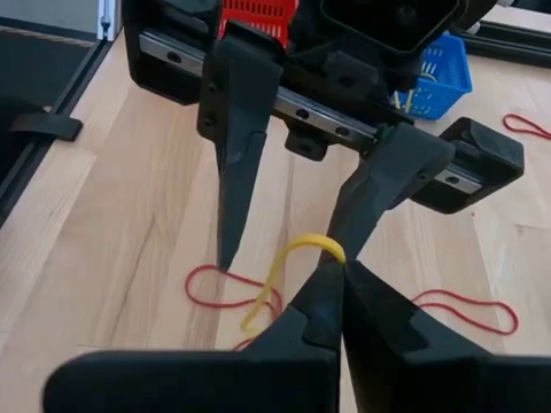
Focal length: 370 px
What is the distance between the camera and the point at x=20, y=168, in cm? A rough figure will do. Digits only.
35
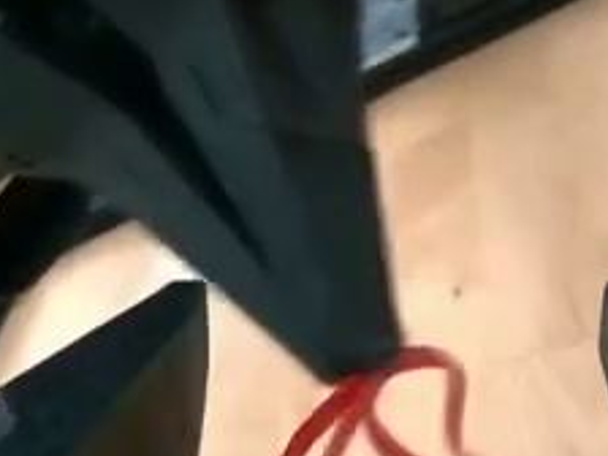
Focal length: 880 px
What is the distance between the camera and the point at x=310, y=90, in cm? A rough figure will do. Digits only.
14
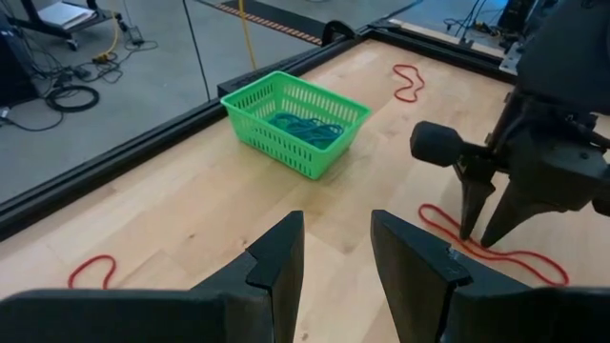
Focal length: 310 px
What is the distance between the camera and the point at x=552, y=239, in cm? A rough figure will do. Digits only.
33
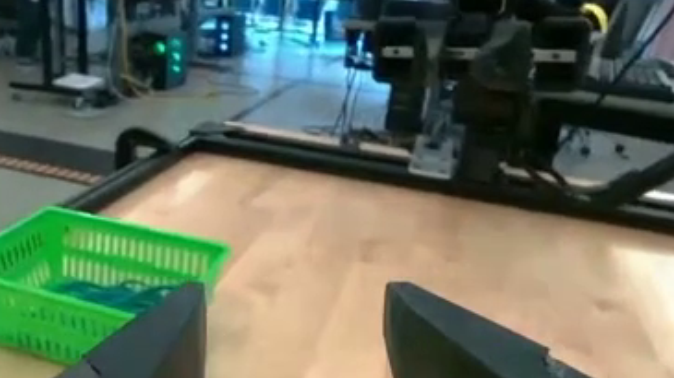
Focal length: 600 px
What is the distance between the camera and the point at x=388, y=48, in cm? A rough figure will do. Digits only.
61
